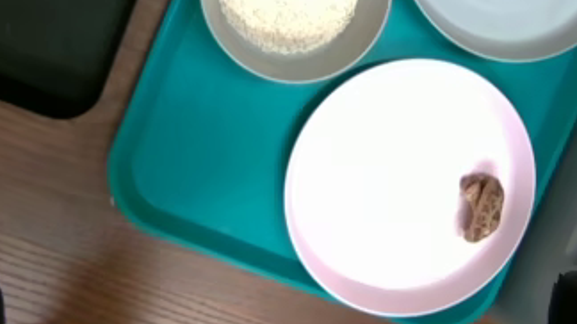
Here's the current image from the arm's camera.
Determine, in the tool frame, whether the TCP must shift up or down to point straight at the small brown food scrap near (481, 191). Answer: down
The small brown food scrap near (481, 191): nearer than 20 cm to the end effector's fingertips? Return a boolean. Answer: false
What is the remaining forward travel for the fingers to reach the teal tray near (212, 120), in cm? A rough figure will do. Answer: 28
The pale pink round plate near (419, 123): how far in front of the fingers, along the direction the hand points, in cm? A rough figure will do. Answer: 29
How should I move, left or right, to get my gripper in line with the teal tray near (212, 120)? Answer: left
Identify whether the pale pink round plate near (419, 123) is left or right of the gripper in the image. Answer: right
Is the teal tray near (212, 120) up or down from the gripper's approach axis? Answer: down
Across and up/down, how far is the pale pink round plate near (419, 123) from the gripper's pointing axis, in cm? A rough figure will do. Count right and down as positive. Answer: (10, 13)
